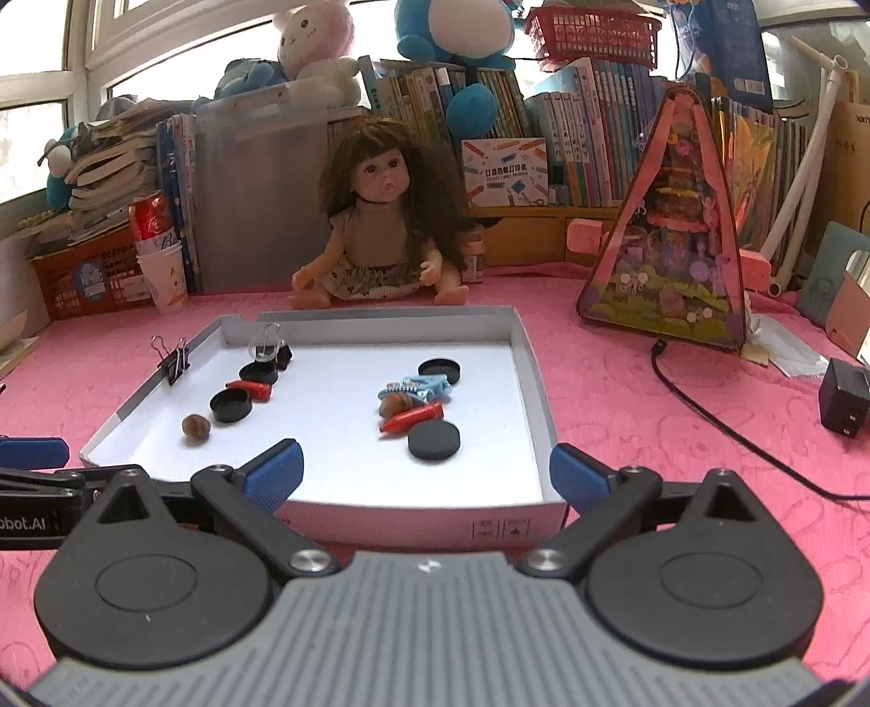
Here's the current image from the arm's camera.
[request] The doll at (394,204) or the black disc at (433,440): which one is nearer the camera?
[reply] the black disc
[request] To pick up the black disc at (433,440), how wide is it across?
[reply] ~0.033 meters
[request] From the camera's point of view, is the pink embossed cloth at (611,406) or the shallow white box at (364,489) farther away?
[reply] the pink embossed cloth
